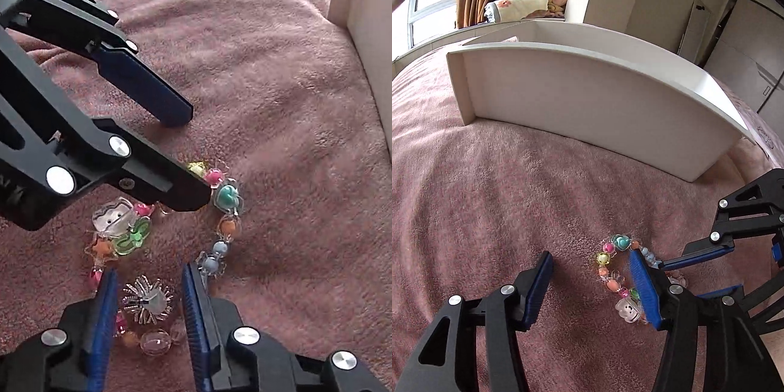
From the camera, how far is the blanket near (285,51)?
Approximately 20.0cm.
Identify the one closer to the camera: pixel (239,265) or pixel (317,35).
Pixel (239,265).
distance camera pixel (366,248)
Approximately 13.9cm.
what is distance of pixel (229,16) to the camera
Approximately 21.7cm.
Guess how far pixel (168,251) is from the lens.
Approximately 13.4cm.
